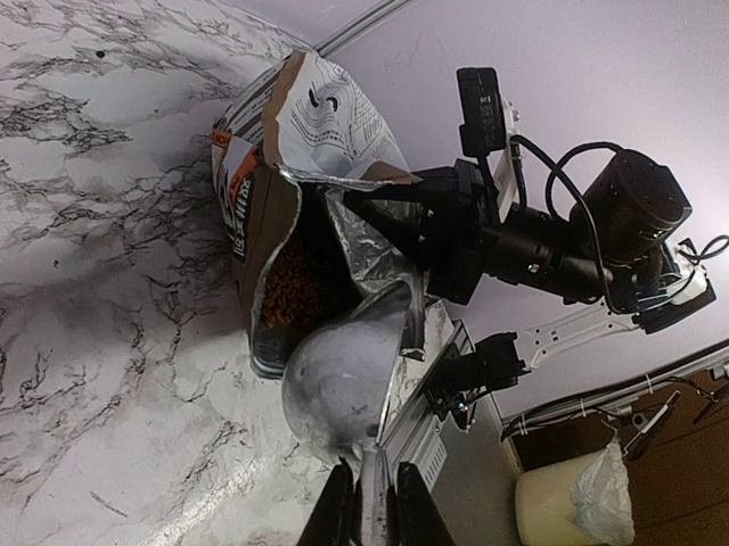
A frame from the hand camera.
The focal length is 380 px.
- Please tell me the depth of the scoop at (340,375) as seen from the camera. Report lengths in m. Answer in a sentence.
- The estimated depth of the scoop at (340,375) from the camera is 0.114m.
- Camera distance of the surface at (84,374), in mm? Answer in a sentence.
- The distance between the lens and the surface at (84,374) is 193mm.
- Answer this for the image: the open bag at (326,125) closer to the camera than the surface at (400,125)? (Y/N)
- Y.
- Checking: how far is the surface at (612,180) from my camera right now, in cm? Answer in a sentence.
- The range from the camera to the surface at (612,180) is 18.6cm.
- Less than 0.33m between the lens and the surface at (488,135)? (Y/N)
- Y.
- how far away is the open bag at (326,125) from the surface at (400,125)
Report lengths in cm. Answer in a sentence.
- The distance from the surface at (400,125) to the open bag at (326,125) is 59.1cm.
